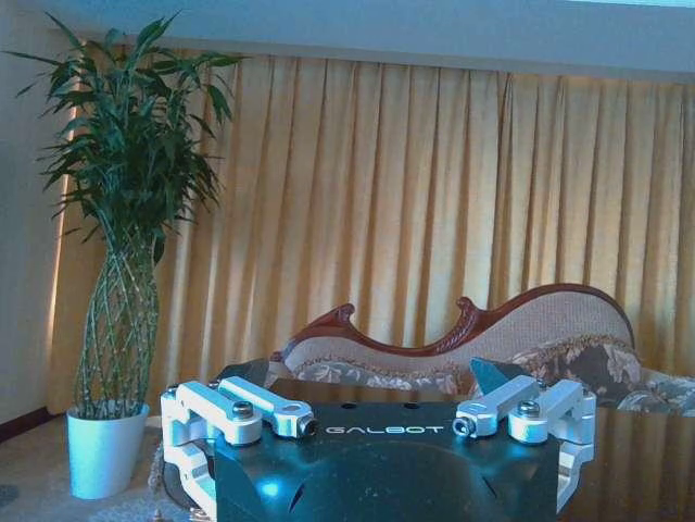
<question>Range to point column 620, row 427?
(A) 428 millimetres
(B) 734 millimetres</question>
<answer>B</answer>
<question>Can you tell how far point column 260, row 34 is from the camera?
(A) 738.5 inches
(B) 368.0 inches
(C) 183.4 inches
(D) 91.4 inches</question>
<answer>D</answer>
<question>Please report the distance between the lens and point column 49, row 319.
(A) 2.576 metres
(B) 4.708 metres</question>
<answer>A</answer>
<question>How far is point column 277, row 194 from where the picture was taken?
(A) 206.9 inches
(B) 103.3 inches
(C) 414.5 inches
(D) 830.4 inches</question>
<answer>B</answer>
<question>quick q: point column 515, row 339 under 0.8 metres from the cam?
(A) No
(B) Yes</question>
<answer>A</answer>
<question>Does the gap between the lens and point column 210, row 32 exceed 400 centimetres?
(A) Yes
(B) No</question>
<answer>B</answer>
